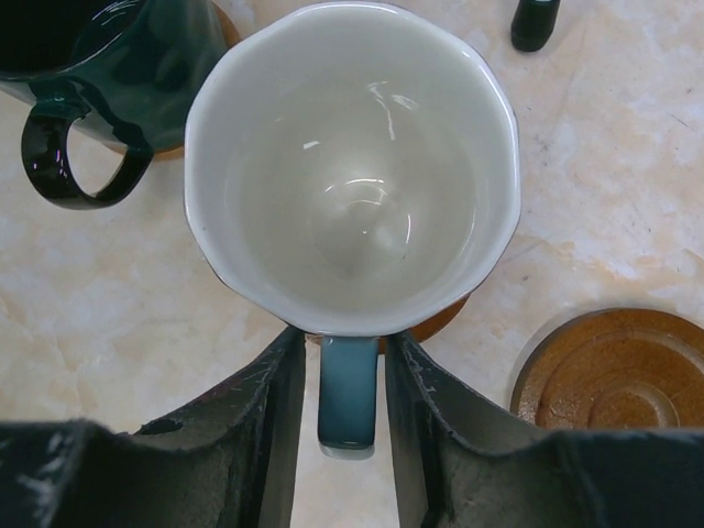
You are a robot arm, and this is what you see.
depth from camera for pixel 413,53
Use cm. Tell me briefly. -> The depth of pixel 413,53 is 11.9 cm.
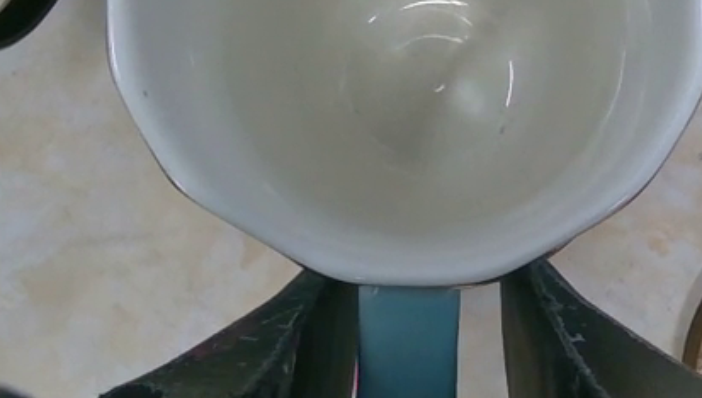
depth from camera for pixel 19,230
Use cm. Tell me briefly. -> The depth of pixel 19,230 is 23.3 cm.
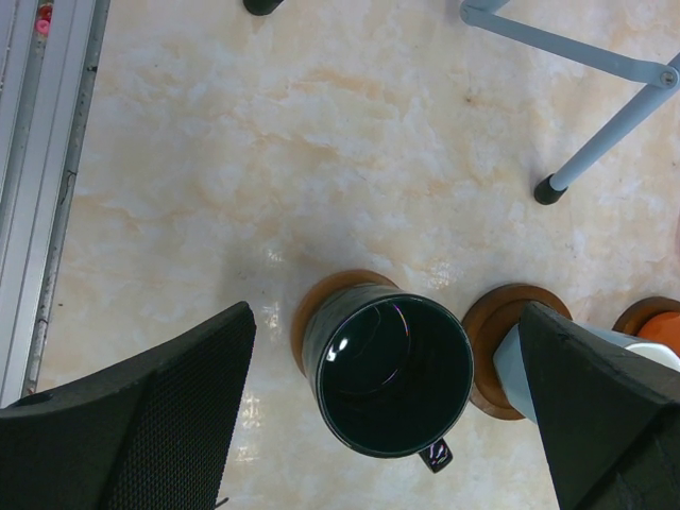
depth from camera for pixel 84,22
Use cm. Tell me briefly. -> The depth of pixel 84,22 is 29.7 cm.
